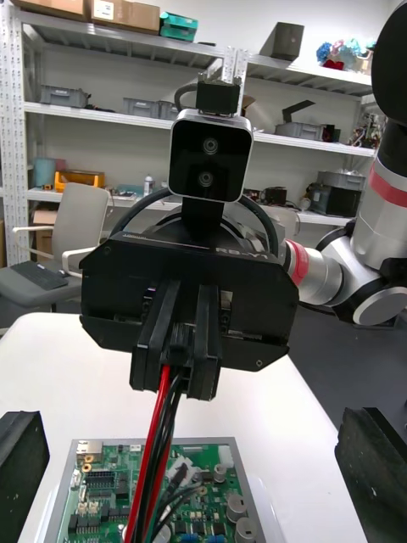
### Answer this for the image: the point at x=305, y=219 closer to the camera than the point at x=293, y=475? Answer yes or no.
No

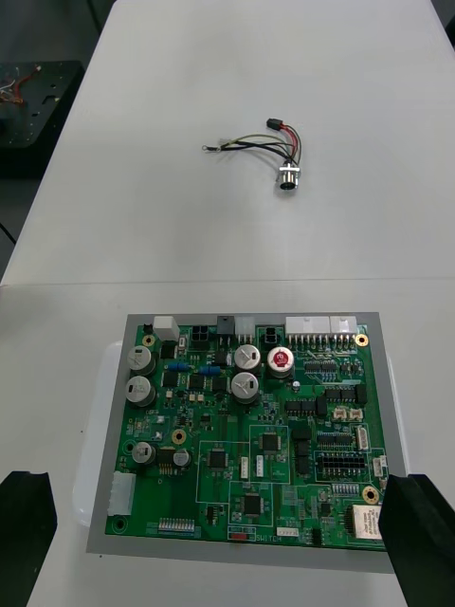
### Answer this for the image: the point at x=440, y=432 closer to the camera than the point at x=136, y=12? Answer yes or no.
Yes

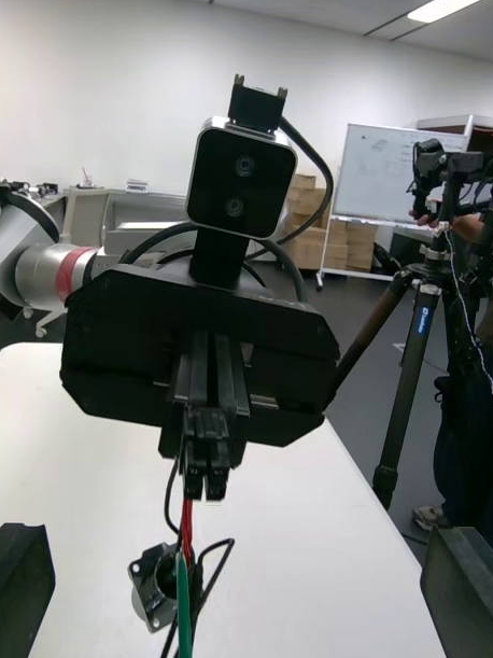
### Answer this for the image: the point at x=340, y=551 closer to the camera than the point at x=197, y=54? Answer yes or no.
Yes

